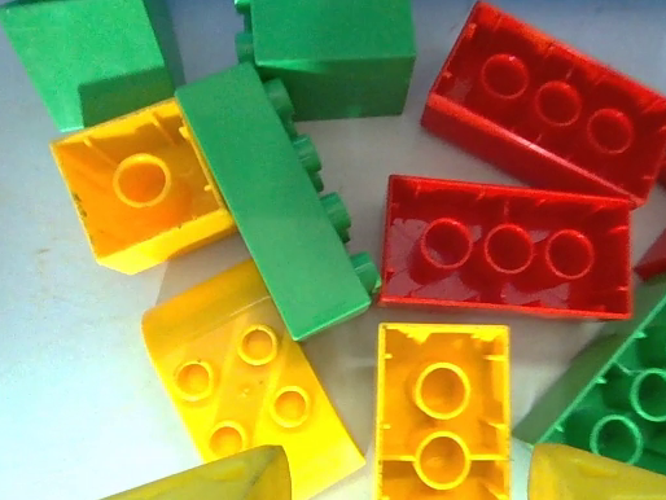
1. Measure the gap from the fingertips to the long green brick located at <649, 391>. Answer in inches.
2.9 in
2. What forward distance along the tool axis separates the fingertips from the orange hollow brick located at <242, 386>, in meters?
0.027 m
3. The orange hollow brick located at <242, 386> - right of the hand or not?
Nope
